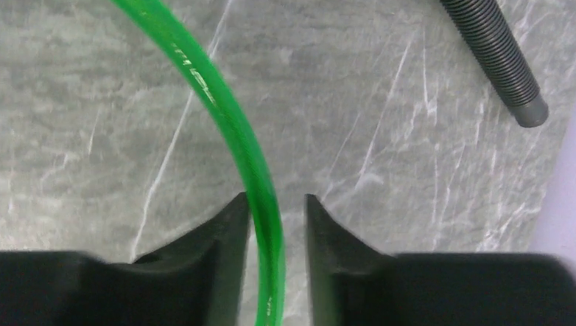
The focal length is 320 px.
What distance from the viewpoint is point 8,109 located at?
122mm

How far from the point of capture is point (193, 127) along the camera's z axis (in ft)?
0.507

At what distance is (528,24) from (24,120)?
33.9 centimetres

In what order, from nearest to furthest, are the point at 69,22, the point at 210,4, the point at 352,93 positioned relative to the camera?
the point at 69,22 < the point at 210,4 < the point at 352,93

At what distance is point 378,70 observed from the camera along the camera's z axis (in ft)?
0.644

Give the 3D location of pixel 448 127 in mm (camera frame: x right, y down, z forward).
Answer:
(121, -27, 238)

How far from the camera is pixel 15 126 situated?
4.87 inches

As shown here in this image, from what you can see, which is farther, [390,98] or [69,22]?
[390,98]

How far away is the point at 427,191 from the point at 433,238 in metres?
0.046

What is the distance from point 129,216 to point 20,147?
0.166 feet

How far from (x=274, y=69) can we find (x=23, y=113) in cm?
10.9

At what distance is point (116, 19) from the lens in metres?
0.130

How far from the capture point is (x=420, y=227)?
9.87 inches

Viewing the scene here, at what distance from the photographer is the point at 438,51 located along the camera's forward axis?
0.708 ft

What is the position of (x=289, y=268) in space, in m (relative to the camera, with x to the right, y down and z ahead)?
(0.001, 0.066, 0.202)

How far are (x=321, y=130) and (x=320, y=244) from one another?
110mm

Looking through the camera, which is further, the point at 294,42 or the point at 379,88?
the point at 379,88

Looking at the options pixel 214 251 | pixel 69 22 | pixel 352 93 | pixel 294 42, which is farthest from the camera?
pixel 352 93

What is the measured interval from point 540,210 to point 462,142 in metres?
0.172

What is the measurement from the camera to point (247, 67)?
0.523 feet

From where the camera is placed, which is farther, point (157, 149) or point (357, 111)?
point (357, 111)

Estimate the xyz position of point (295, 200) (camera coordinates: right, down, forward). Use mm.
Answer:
(5, 22, 191)

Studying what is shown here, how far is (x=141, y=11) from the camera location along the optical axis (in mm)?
129
